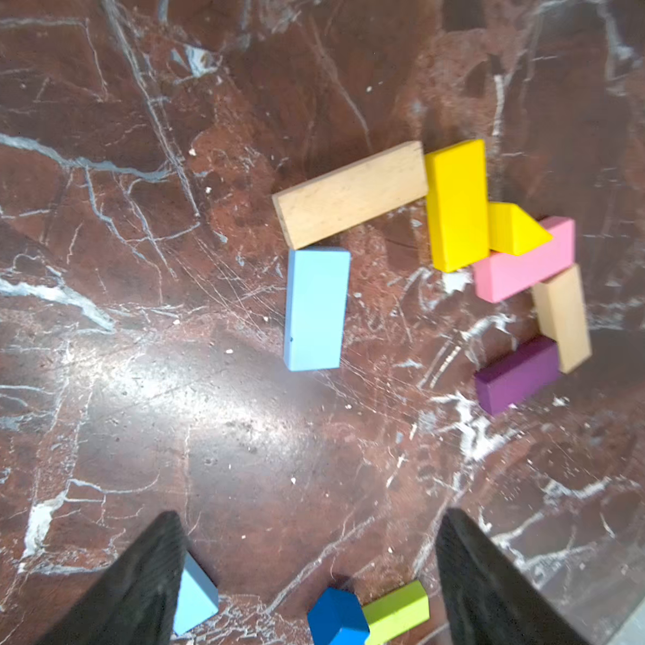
[request] How far must I push the gripper forward so the fingertips line up with the partial heart @ (457, 207)?
(A) 5.4 inches
(B) 3.0 inches
[reply] (A) 5.4 inches
[request] Figure out if the end effector must move up or down in its own image frame to point at the partial heart @ (457, 207).
(A) down
(B) up
[reply] (B) up
[request] Tell me whether the partial heart @ (457, 207) sits left of the fingers.
(A) No
(B) Yes
[reply] (A) No
